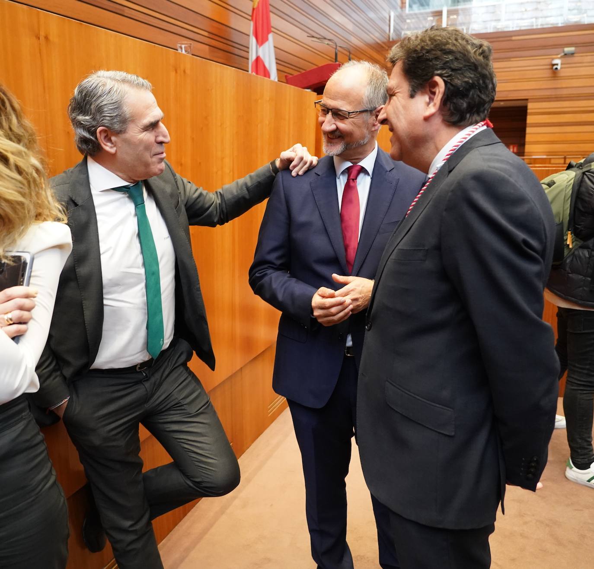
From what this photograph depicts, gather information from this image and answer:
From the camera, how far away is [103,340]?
1710 millimetres

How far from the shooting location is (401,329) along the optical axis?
1.26 meters

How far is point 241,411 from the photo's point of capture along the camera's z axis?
313cm

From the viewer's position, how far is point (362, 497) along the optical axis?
2.76 metres

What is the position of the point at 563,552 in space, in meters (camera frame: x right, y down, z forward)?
(1.16, 1.16, 2.39)

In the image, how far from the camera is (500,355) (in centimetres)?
113

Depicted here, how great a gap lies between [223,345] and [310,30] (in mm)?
3845

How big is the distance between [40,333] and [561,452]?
10.3 feet

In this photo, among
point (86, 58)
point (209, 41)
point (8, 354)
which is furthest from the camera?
point (209, 41)

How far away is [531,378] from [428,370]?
210 mm

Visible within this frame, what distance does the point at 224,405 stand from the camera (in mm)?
2926

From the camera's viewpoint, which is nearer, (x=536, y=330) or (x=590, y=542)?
(x=536, y=330)

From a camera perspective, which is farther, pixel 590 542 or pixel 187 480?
pixel 590 542

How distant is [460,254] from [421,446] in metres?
0.45

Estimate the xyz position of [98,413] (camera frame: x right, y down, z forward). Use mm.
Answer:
(-617, 400, 1715)

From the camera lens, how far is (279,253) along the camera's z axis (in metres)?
1.94

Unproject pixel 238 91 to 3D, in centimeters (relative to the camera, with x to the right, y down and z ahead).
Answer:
(-28, -92, 264)

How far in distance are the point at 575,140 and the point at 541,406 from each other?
822 cm

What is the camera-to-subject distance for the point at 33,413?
5.32ft

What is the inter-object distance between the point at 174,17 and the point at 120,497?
275 cm

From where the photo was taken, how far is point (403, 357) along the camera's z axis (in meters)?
1.27

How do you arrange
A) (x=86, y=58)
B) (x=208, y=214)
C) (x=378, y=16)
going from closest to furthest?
(x=86, y=58)
(x=208, y=214)
(x=378, y=16)

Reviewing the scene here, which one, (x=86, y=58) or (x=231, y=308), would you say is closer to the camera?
(x=86, y=58)
